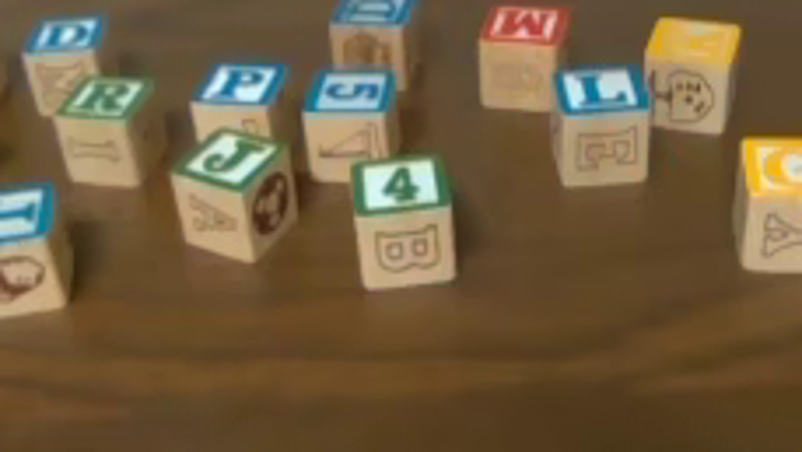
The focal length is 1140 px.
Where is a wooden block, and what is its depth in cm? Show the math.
Position in the image: (793, 183)
Edges: (793, 138), (793, 271)
Span in the image = 271 − 138 = 133 px
True span ≈ 4.1 cm
Depth = focal length × true span ÷ span in the image = 1140 × 4.1 ÷ 133 = 35.1 cm
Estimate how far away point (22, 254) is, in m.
0.361
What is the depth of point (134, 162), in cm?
42.1
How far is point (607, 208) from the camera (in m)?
0.388
